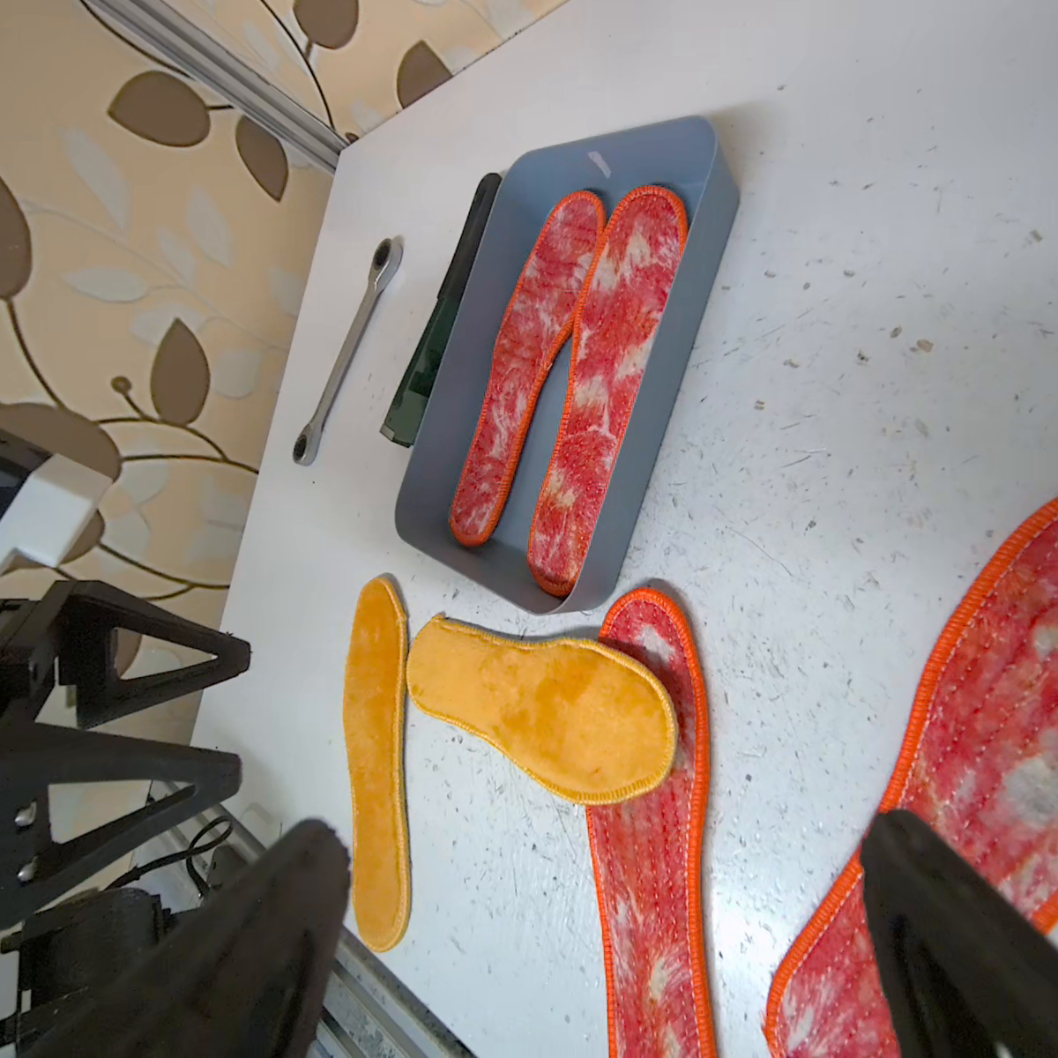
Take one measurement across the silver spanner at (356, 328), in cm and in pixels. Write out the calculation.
Actual span: about 22.7 cm
Edges: (300, 464), (394, 238)
Apparent span = sqrt((394 - 300)^2 + (464 - 238)^2) = 245 px
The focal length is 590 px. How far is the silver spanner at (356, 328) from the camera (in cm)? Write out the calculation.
Distance = focal length * actual span / apparent span = 590 * 22.7 / 245 = 54.7 cm
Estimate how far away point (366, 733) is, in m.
0.443
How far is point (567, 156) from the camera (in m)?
0.395
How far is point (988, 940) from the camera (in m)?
0.070
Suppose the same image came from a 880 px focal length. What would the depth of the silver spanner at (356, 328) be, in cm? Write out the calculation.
Distance = focal length * actual span / apparent span = 880 * 22.7 / 245 = 81.5 cm
